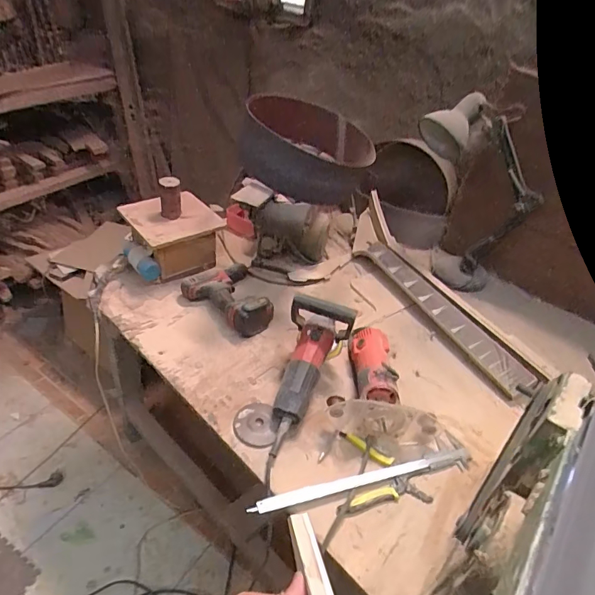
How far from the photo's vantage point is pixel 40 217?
180.4 centimetres

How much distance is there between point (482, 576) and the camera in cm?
48.8

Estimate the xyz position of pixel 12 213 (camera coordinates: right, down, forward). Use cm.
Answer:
(-114.7, -33.8, 169.7)

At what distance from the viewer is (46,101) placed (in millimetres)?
1555

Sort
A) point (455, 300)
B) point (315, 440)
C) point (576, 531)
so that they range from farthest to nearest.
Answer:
point (455, 300), point (315, 440), point (576, 531)

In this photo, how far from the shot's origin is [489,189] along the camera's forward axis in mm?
1150

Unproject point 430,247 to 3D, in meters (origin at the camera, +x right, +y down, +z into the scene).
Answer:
(0.383, -0.144, 1.270)

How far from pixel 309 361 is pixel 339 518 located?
266 mm

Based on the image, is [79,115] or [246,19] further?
[79,115]

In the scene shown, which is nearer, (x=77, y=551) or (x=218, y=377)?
(x=218, y=377)

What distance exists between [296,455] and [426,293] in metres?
0.502

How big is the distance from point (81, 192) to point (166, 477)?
1261 millimetres

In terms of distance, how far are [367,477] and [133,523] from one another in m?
0.888

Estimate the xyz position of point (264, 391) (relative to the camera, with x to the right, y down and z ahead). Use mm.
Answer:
(-64, 182, 832)

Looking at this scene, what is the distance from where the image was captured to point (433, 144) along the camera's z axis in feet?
3.388

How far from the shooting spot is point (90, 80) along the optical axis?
1.629 m

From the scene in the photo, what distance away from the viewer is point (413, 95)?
1.224m

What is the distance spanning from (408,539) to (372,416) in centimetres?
18.6

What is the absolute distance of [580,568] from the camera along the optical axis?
38.2 cm

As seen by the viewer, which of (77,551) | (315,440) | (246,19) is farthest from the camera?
(246,19)

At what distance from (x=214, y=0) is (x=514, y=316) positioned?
1410mm

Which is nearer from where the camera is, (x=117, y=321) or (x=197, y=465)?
(x=117, y=321)

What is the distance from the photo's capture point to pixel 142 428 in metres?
1.460
